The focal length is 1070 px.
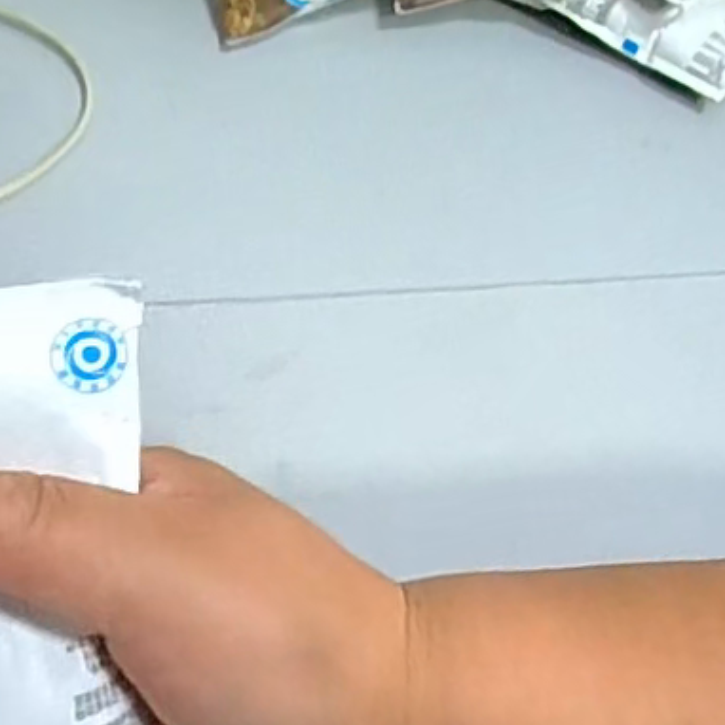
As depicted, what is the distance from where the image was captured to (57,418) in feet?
0.743

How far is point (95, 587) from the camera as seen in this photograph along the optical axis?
21.3 cm

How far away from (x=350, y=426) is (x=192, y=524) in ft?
0.469

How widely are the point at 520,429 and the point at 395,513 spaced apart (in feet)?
0.175

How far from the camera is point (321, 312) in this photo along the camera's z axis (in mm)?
394

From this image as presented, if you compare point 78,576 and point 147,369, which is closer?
point 78,576

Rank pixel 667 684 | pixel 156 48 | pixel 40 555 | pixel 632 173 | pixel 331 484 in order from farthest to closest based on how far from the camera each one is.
1. pixel 156 48
2. pixel 632 173
3. pixel 331 484
4. pixel 667 684
5. pixel 40 555

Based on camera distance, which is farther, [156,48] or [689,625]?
[156,48]

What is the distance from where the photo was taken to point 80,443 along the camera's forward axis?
0.751ft

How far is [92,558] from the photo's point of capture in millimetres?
213

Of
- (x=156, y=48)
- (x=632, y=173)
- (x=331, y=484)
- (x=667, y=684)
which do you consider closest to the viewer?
(x=667, y=684)

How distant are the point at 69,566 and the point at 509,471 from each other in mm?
178

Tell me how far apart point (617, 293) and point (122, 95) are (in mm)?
251

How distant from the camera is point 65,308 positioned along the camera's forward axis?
229 millimetres

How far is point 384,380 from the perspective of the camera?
376mm

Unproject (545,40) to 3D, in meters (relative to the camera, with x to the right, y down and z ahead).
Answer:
(0.087, -0.153, 0.494)

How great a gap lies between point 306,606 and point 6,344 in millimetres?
82

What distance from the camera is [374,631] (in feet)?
0.792

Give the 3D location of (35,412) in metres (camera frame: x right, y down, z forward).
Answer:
(-0.066, 0.010, 0.225)

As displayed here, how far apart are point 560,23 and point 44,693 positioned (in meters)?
0.384

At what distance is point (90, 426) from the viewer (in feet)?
0.752

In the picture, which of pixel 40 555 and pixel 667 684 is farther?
pixel 667 684

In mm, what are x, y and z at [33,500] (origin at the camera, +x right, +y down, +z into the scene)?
(-63, 26, 214)
